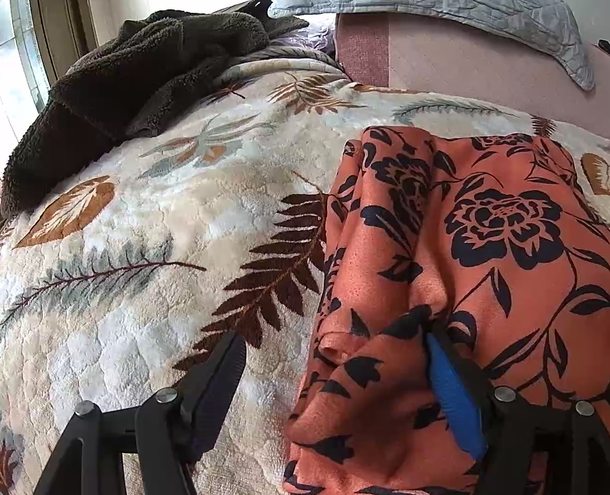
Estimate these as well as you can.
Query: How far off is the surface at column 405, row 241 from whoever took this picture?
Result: 13.6 centimetres
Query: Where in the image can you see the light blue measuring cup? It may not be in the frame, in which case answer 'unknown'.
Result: unknown
